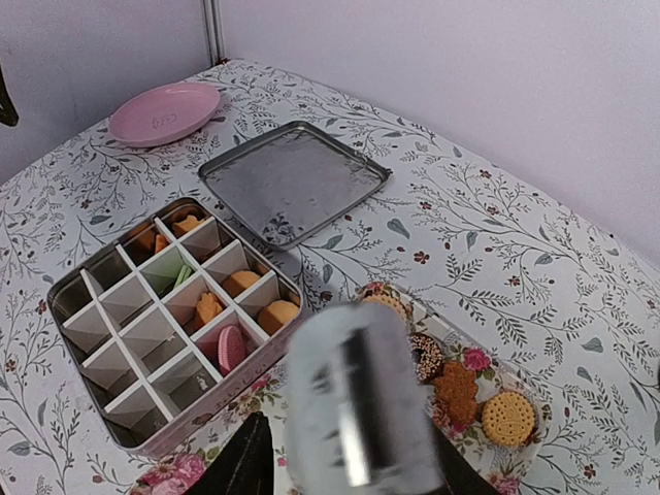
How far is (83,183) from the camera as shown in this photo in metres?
0.43

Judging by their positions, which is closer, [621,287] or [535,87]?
[621,287]

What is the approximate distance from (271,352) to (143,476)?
5.93 inches

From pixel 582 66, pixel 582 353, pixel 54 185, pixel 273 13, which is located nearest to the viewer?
pixel 582 353

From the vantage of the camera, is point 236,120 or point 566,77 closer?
point 566,77

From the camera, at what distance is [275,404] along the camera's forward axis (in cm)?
25.7

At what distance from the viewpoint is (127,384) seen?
252 mm

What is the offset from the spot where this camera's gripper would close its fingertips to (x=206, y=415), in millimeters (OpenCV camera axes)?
(-92, 71, 131)

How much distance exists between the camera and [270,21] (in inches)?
23.35

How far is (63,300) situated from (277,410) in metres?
0.22

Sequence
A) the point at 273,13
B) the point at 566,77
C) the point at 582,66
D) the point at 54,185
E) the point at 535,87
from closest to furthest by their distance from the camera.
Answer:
1. the point at 582,66
2. the point at 566,77
3. the point at 535,87
4. the point at 54,185
5. the point at 273,13

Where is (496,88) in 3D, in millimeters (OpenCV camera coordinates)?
(229, -217, 416)

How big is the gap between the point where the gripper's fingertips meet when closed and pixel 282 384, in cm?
18.9

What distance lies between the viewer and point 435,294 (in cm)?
33.0

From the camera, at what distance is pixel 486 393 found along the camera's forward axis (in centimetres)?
26.1

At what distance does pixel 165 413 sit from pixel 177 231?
18.9 centimetres

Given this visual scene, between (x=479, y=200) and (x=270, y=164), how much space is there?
272 millimetres

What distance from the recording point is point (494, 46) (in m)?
0.38

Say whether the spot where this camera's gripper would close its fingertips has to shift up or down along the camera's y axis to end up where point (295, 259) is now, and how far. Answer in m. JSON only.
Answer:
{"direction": "up", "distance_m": 0.038}

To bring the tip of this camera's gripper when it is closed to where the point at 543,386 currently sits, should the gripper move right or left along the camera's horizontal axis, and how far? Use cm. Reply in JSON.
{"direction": "right", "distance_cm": 19.6}

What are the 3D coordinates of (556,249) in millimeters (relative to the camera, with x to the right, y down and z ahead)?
(278, 5, 373)

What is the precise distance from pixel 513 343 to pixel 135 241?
1.230ft

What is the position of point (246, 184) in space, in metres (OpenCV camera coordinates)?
(-0.103, -0.075, 0.421)

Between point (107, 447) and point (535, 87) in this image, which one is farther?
point (535, 87)

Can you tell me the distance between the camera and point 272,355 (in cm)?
25.4

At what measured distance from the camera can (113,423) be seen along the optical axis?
0.666 ft

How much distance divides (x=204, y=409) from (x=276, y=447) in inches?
2.47
